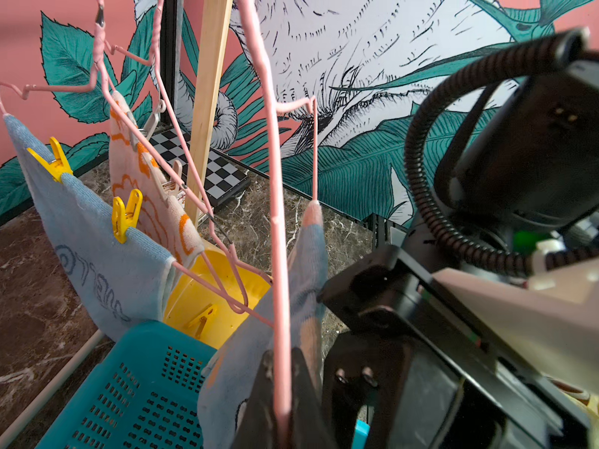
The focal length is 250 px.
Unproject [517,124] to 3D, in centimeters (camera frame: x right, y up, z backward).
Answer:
(9.1, 4.0, -11.4)

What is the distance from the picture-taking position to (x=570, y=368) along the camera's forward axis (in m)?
0.09

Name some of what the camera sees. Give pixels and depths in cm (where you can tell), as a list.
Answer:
- pink hanger (278,232)
- loose clothespin (201,317): 42.5 cm

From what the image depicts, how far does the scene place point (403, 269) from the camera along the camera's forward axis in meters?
0.11

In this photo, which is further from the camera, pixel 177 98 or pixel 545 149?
pixel 177 98

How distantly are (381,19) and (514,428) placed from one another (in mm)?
668

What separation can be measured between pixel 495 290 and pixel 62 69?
27.06 inches

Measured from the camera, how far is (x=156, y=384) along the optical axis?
347mm

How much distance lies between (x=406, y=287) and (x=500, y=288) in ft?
0.09

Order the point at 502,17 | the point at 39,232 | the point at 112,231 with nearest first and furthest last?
the point at 112,231
the point at 39,232
the point at 502,17

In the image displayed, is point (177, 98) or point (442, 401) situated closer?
point (442, 401)

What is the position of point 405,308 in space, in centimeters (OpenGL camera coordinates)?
(3.9, -2.9, -9.8)

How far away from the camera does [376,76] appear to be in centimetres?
61.3

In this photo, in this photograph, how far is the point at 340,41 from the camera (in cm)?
58.7

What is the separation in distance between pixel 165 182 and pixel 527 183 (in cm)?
28.3

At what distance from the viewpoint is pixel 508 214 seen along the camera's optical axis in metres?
0.13

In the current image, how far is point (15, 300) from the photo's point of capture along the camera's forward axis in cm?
33.9

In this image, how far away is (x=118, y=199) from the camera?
216 mm
